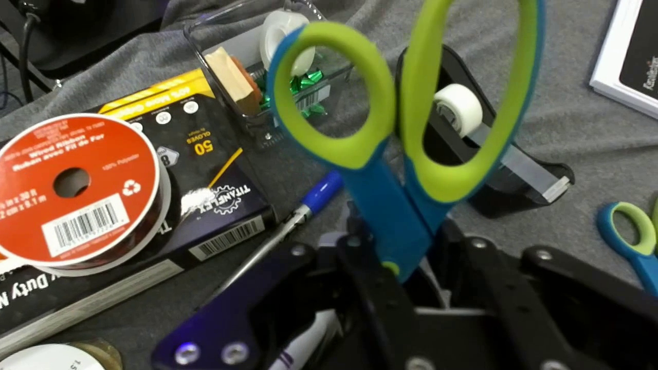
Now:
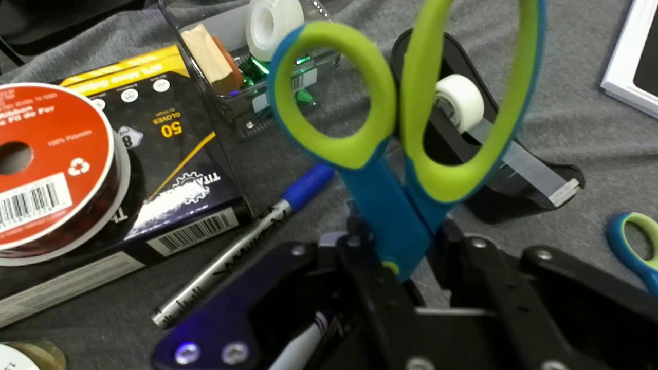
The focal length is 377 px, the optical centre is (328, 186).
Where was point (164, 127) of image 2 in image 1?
[197, 146]
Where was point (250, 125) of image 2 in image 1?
[268, 137]
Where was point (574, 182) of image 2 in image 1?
[565, 179]
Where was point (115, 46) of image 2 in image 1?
[138, 67]
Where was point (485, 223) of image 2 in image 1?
[486, 217]
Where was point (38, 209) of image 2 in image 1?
[101, 227]
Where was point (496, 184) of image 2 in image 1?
[495, 183]
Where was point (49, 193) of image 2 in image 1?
[109, 213]
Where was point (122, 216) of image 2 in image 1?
[167, 227]
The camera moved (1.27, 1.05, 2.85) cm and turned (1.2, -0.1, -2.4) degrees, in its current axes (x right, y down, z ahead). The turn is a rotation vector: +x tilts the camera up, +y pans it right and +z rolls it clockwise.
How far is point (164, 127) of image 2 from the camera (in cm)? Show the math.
Match in image 1: (197, 146)
Lens distortion: small
Without the rotation = (197, 146) rotated by (-1.2, 0.1, 2.4) degrees = (200, 149)
Disparity in x = 200 − 164 = 36 px
Pixels from centre = 200 − 328 = -128 px
Depth = (focal length × move right − pixels from centre × move ahead) ÷ disparity = (377 × 1.27 − (-128) × 2.85) ÷ 36 = (478.79 − (-364.8)) ÷ 36 = 843.59 ÷ 36 = 23.4 cm
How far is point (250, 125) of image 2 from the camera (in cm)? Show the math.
Match in image 1: (268, 137)
Lens distortion: small
Without the rotation = (268, 137) rotated by (-1.2, 0.1, 2.4) degrees = (271, 143)
Disparity in x = 271 − 250 = 21 px
Pixels from centre = 271 − 328 = -57 px
Depth = (focal length × move right − pixels from centre × move ahead) ÷ disparity = (377 × 1.27 − (-57) × 2.85) ÷ 21 = (478.79 − (-162.45)) ÷ 21 = 641.24 ÷ 21 = 30.5 cm
